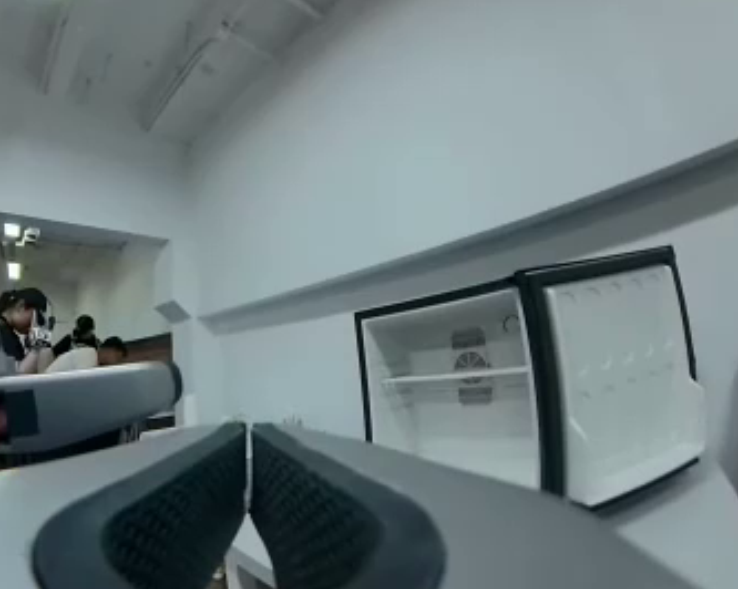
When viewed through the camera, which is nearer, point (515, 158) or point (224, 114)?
point (515, 158)

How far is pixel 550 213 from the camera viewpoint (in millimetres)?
1105

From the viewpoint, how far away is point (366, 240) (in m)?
1.456

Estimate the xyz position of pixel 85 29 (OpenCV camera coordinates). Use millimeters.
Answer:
(-1547, -1620, 1141)

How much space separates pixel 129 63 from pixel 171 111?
1.630ft

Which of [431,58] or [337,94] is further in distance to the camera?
[337,94]

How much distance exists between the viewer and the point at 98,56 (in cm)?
144.3

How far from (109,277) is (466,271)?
411.3 centimetres

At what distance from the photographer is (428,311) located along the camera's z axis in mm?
787

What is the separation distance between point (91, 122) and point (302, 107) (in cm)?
167.6

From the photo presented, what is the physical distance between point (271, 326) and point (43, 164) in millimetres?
1917

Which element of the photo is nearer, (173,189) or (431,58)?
(431,58)

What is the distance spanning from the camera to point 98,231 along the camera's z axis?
5.725 feet

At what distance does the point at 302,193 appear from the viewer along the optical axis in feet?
5.490

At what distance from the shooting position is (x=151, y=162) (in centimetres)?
210.7

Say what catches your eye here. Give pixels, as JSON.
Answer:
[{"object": "fridge", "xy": [468, 381]}]

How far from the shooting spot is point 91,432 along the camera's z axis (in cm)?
10.0

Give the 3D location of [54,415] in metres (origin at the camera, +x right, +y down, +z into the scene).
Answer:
(-0.118, 0.053, 0.090)
